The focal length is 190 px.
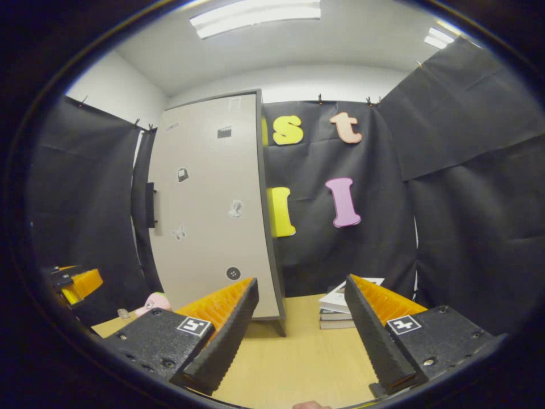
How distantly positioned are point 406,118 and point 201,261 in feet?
4.013

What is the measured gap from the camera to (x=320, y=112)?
1.026 meters

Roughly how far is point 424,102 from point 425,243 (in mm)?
880

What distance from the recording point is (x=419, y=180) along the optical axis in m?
0.719

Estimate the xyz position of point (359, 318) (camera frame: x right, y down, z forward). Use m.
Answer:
(0.056, 0.088, 0.089)

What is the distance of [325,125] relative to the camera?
39.06 inches

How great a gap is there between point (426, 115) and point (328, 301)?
42.67 inches

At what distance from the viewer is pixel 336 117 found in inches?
38.31

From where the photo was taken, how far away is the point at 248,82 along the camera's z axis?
119.3 centimetres

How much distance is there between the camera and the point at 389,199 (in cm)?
83.3

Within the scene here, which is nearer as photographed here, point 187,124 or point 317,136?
point 187,124

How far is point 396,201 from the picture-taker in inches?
32.28

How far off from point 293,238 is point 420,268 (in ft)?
2.525

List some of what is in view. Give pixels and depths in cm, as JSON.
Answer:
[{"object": "cabinet", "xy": [211, 210], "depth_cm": 45.8}]

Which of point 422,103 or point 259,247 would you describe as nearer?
point 259,247

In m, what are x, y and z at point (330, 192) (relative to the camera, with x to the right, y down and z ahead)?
(0.300, -0.070, 0.912)

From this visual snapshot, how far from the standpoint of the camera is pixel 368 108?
0.949 metres

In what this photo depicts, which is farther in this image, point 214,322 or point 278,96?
point 278,96
